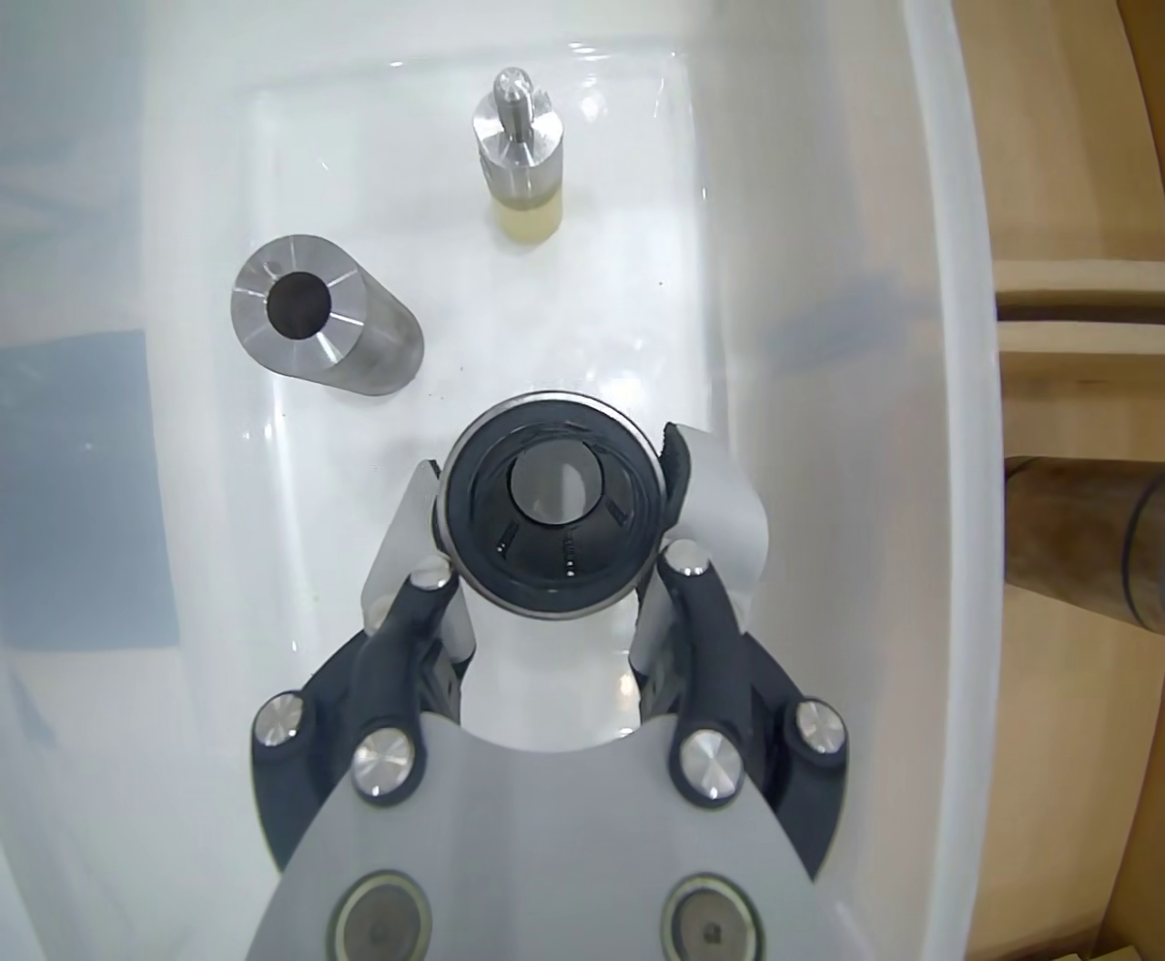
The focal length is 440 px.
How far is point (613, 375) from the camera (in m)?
0.165
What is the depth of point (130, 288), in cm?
16.1
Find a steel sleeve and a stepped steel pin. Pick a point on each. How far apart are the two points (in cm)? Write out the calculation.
Steel sleeve: at (327, 319), depth: about 11.9 cm
Stepped steel pin: at (520, 153), depth: about 11.6 cm
Gap across the image: about 6.9 cm
Depth gap = 11.9 - 11.6 = 0.3 cm
Straight-line distance = sqrt(gap across the image^2 + depth gap^2) = sqrt(6.9^2 + 0.3^2) = 6.9 cm
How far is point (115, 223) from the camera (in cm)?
15.9
